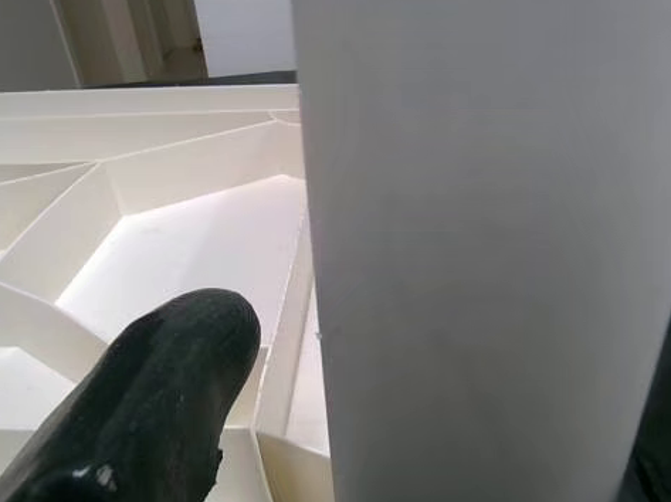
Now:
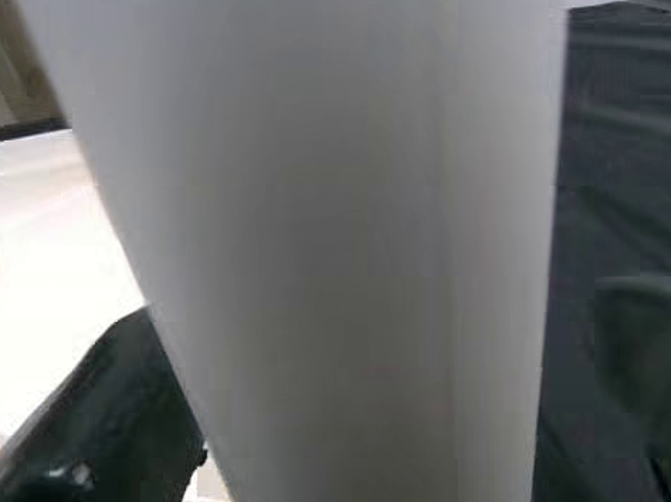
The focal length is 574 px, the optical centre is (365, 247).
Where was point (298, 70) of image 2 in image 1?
out of view
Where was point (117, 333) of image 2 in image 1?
on the gripper
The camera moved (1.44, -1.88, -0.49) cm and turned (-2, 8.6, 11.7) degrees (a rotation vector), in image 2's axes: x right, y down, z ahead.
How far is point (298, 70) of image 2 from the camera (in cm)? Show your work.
Same point in image 1: out of view, so can't triangulate
Estimated depth: about 4.6 cm
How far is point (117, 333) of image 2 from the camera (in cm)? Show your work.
Same point in image 1: it moves with the camera, so can't triangulate
Estimated depth: about 7.4 cm
